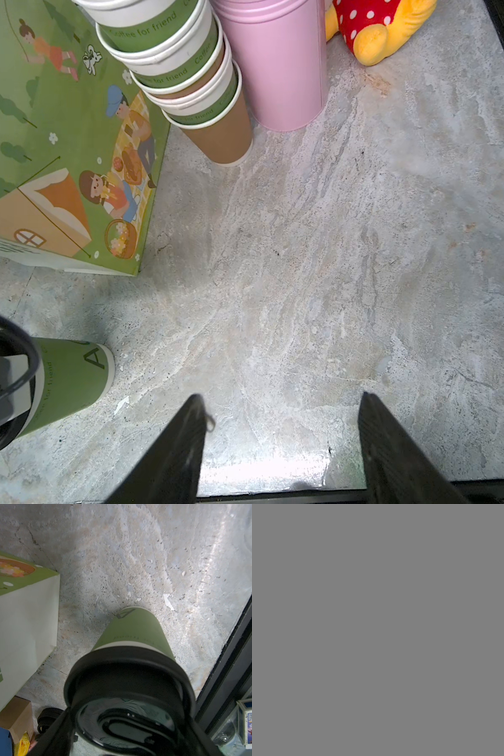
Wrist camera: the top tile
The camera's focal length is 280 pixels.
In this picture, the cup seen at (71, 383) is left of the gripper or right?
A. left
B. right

A.

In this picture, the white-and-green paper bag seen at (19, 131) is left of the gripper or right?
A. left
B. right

A.

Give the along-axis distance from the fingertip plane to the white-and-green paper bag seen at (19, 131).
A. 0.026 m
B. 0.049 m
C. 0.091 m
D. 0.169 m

D.

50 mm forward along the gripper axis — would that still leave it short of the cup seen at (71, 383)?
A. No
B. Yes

B.

